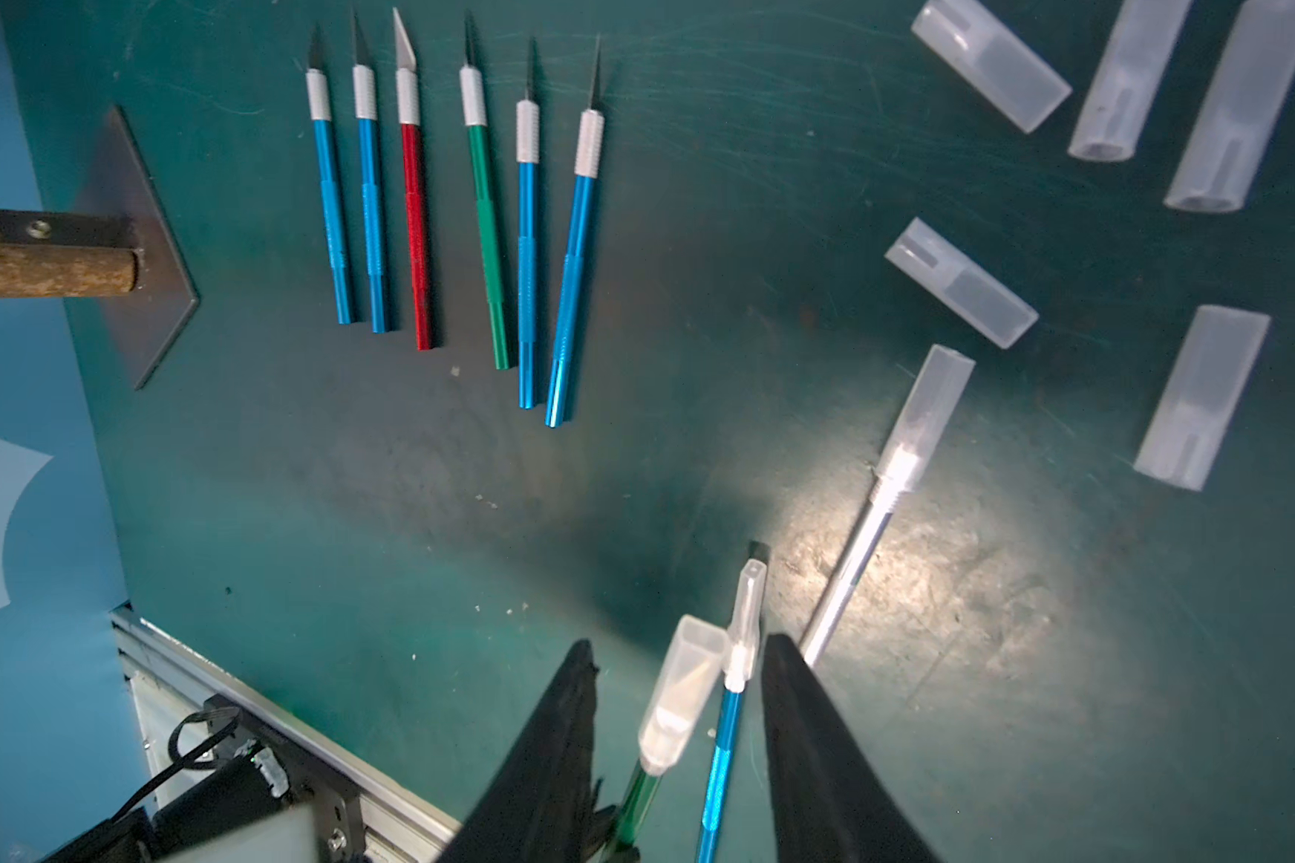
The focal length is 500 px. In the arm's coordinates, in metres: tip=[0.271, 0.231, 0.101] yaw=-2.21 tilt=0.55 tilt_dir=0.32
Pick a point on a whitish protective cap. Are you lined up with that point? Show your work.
Whitish protective cap: pixel (755, 570)
Spot straight below the gripper: (789, 507)
Offset right in the image ≈ -0.010 m
Offset up in the image ≈ -0.023 m
Image right, in the arm's axes = (cos(yaw), sin(yaw)) = (cos(-2.21), sin(-2.21)) = (-0.597, -0.803)
Image up, in the arm's axes = (-sin(yaw), cos(yaw)) = (0.803, -0.597)
Move = offset right * image right + offset up * image up = -0.010 * (-0.597, -0.803) + (-0.023) * (0.803, -0.597) = (-0.012, 0.022) m
New position = tip + move = (0.271, 0.231) + (-0.012, 0.022) = (0.259, 0.253) m
Length of the move = sqrt((-0.012)^2 + 0.022^2) = 0.025 m
Lined up (within 0.02 m)? 0.025 >= 0.02, so no
